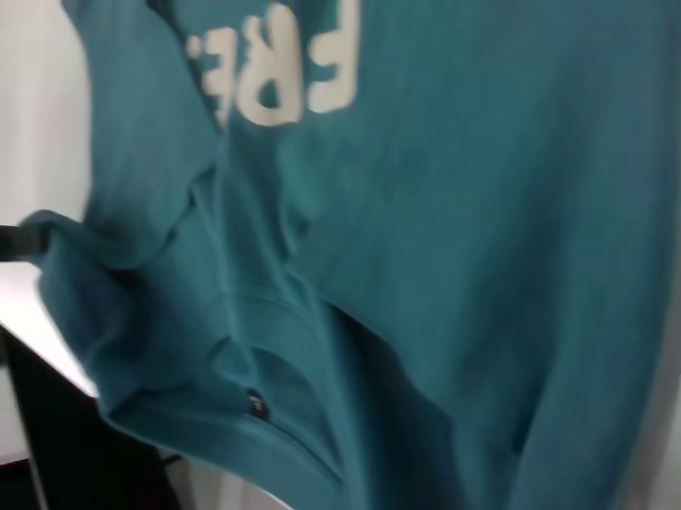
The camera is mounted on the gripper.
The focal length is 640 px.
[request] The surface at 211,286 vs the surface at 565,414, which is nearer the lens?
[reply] surface at 565,414
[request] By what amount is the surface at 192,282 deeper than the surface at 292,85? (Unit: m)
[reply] 0.085
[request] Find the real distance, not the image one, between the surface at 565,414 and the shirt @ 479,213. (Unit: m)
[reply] 0.070
